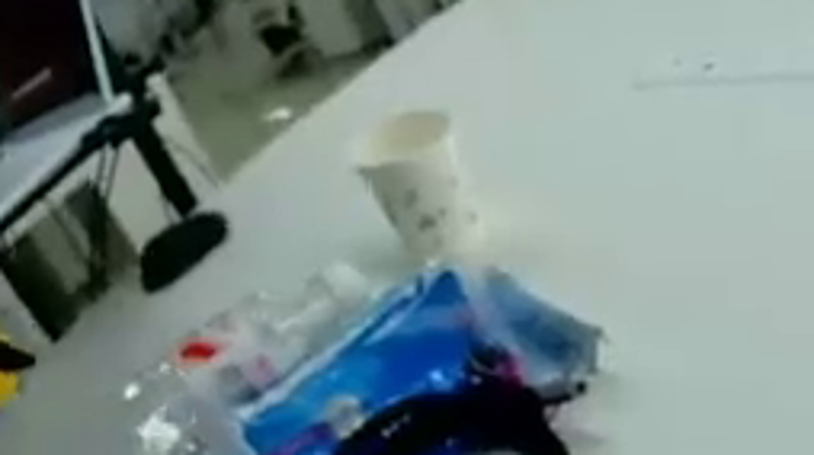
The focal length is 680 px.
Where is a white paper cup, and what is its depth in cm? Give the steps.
Position in the image: (411, 165)
Endpoints: (375, 200), (464, 173)
Size in the image = sqrt((464 - 375)**2 + (200 - 173)**2) = 93 px
True size ~ 5.5 cm
Depth = focal length * true size / size in the image = 680 * 5.5 / 93 = 40.2 cm
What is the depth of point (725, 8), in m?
0.651
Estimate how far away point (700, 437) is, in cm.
25.9
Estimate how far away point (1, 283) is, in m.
1.369
